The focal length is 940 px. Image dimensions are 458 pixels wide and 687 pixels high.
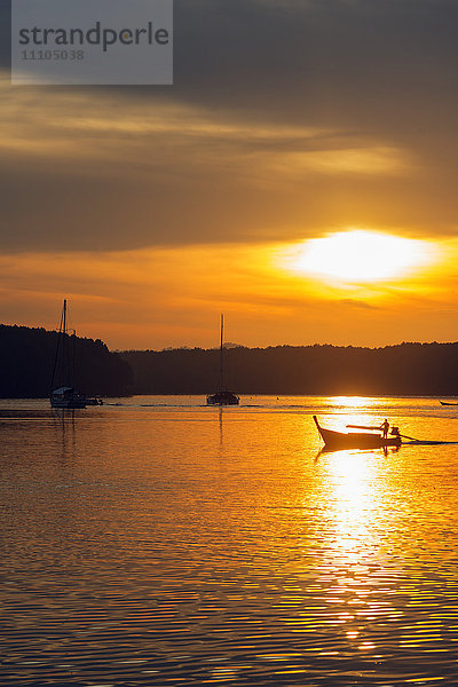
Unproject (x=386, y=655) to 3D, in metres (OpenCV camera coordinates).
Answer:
(2.83, 5.60, 16.86)

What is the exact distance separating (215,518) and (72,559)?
1052cm

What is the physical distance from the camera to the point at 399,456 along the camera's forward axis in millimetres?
78125

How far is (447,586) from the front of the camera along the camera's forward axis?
2305 centimetres

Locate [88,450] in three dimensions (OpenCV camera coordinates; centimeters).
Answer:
(-1187, 906, 7950)

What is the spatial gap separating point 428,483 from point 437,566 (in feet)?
87.0

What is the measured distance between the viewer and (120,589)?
74.2 feet

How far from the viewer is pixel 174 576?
80.0 feet

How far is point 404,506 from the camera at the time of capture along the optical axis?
4059 cm

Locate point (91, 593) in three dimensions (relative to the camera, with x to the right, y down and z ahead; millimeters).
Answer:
(-3239, 5873, 22047)

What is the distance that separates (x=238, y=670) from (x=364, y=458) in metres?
61.6

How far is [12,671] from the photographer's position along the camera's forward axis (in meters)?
15.8

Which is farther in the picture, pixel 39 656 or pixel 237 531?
pixel 237 531

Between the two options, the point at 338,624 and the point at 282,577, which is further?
the point at 282,577

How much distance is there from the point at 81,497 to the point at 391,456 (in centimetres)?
3961

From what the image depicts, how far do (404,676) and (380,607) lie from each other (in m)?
5.20

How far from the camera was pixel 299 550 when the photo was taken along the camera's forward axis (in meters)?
28.6

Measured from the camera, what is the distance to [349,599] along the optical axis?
2169 centimetres

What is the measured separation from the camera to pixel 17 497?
43.8 meters

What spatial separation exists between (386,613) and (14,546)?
44.0 ft

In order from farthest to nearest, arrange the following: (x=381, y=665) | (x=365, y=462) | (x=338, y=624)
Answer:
(x=365, y=462), (x=338, y=624), (x=381, y=665)

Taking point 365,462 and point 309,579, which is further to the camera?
point 365,462

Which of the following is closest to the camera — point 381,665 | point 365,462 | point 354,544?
point 381,665
